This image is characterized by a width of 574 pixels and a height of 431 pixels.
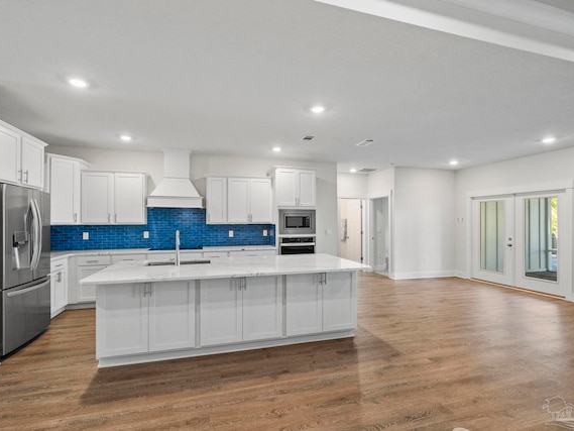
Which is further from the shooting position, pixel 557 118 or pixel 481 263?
pixel 481 263

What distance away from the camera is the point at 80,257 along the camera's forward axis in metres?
4.54

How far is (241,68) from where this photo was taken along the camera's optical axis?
251 centimetres

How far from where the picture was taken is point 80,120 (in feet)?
12.2

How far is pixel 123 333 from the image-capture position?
8.88ft

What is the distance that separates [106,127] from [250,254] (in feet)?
10.1

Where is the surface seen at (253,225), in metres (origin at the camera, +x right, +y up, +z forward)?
(-0.70, -0.21, 6.03)

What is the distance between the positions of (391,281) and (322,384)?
192 inches

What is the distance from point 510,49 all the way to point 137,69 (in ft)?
9.83

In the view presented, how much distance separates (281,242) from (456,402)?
380cm

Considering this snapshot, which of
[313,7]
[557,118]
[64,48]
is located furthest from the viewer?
[557,118]

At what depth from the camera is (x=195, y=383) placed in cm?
248

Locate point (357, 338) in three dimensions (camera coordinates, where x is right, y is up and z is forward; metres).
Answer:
(0.82, -1.45, 3.48)

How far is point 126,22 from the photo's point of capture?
190 centimetres

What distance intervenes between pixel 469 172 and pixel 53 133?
8390mm

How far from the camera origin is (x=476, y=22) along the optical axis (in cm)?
202

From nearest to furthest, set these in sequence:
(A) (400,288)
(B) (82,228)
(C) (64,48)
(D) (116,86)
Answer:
(C) (64,48) < (D) (116,86) < (B) (82,228) < (A) (400,288)

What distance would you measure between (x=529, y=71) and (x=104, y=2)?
3.32 m

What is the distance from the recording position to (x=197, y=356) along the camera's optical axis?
2.96 meters

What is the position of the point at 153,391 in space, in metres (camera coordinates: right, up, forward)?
(-1.09, -1.43, 2.35)

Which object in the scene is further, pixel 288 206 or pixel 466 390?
pixel 288 206

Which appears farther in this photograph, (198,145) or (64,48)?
(198,145)

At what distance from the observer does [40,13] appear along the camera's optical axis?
1795mm
